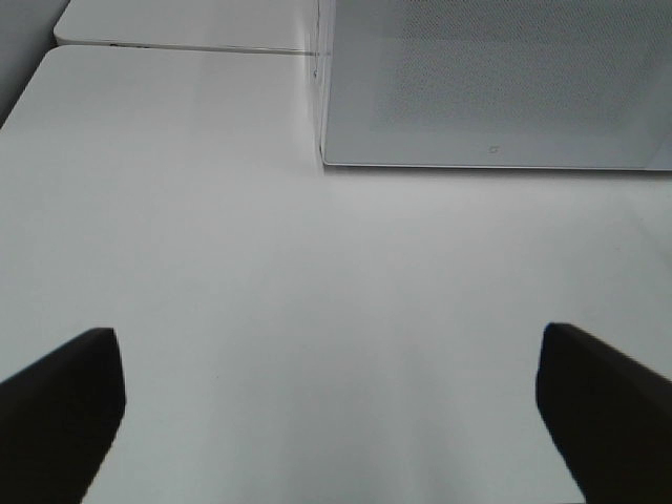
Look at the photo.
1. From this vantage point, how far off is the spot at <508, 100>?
0.405 m
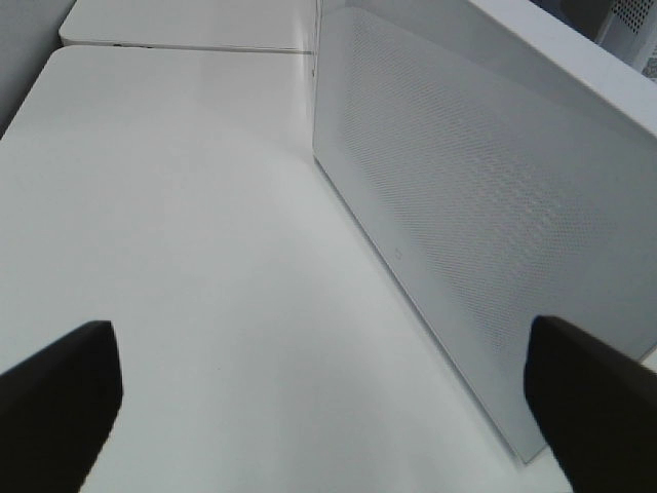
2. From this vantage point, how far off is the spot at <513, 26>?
0.206 m
